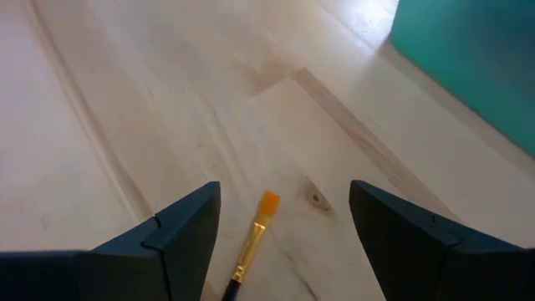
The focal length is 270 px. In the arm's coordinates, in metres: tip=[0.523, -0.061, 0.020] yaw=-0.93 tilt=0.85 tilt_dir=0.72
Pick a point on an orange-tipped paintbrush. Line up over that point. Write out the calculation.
Orange-tipped paintbrush: pixel (252, 238)
Spot straight below the gripper: (291, 209)
Error right in the image ≈ -0.018 m
Error up in the image ≈ -0.013 m
Image right, in the arm's axes = (cos(yaw), sin(yaw)) = (cos(-0.93), sin(-0.93)) = (0.598, -0.802)
Image up, in the arm's axes = (-sin(yaw), cos(yaw)) = (0.802, 0.598)
Move = error right · image right + error up · image up = -0.018 · (0.598, -0.802) + (-0.013) · (0.802, 0.598) = (-0.021, 0.007) m
New position = tip + move = (0.523, -0.061) + (-0.021, 0.007) = (0.502, -0.054) m
Length of the move = √((-0.021)² + 0.007²) = 0.022 m
Already lined up (within 0.02 m)? 0.022 ≥ 0.02, so no
